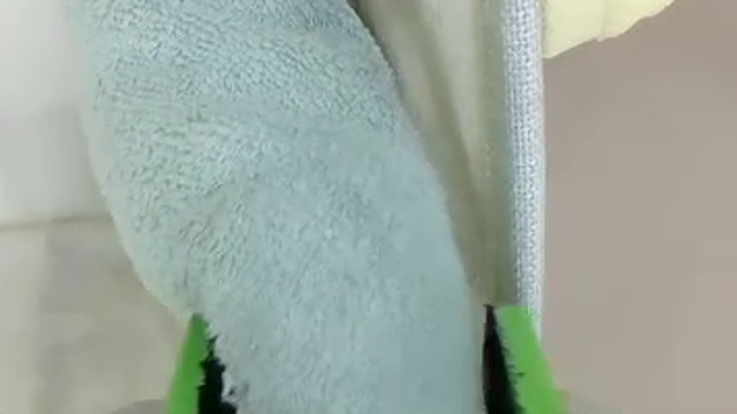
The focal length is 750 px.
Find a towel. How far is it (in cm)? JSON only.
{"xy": [274, 201], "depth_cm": 12.7}
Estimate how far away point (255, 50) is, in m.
0.148
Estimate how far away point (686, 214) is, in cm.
34.2
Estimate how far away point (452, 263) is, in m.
0.131
